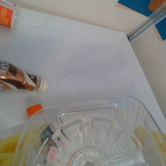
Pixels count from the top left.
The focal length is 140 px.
- the spot at pixel (x=1, y=152) depth (inches): 2.5
- depth at the spot at pixel (x=84, y=88) (inches): 16.5
- farthest of the spot at pixel (x=14, y=37) and the spot at pixel (x=122, y=64): spot at pixel (x=122, y=64)
- the spot at pixel (x=14, y=37) → the spot at pixel (x=153, y=33) length (inches): 25.5
- dist the spot at pixel (x=43, y=37) to the spot at pixel (x=84, y=88) (inches): 7.6
